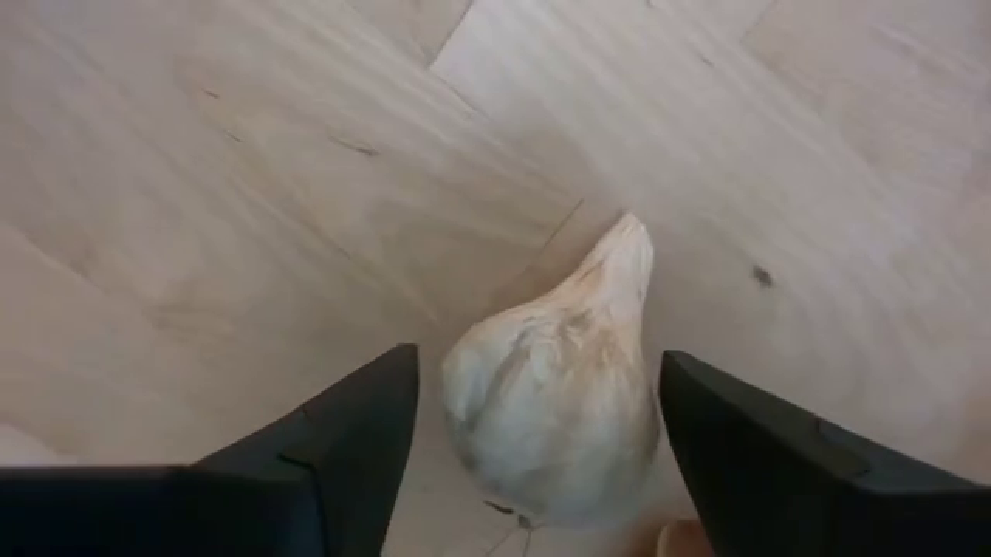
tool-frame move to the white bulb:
0.002 metres right, 0.002 metres down, 0.008 metres back
